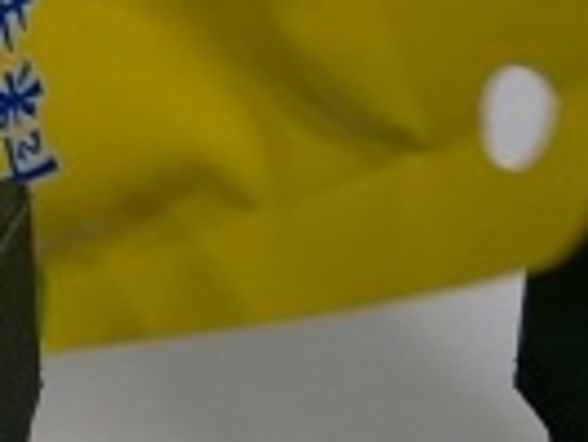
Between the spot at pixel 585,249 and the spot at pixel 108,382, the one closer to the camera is the spot at pixel 585,249.
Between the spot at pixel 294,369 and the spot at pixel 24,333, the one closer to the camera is the spot at pixel 24,333.
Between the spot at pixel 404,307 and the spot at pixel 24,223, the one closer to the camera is the spot at pixel 24,223.
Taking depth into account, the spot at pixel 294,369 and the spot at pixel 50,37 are 15 centimeters apart.
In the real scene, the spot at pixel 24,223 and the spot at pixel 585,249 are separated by 5 centimeters, point to point.
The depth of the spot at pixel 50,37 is 14 centimeters.
